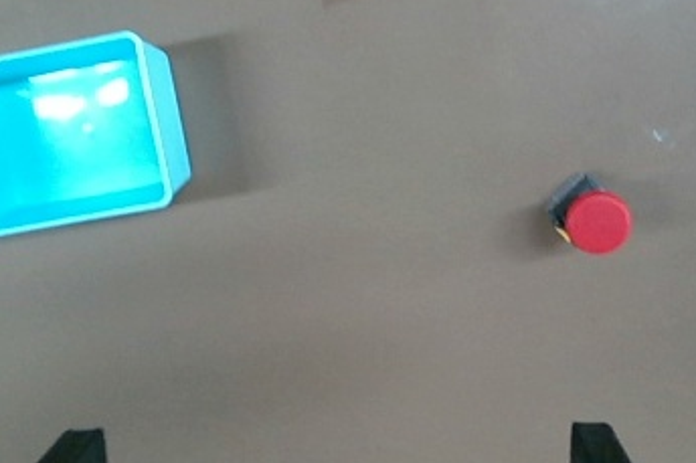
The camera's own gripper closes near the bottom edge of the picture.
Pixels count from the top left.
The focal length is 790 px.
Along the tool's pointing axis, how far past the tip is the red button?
303 millimetres
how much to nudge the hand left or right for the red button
right 133 millimetres
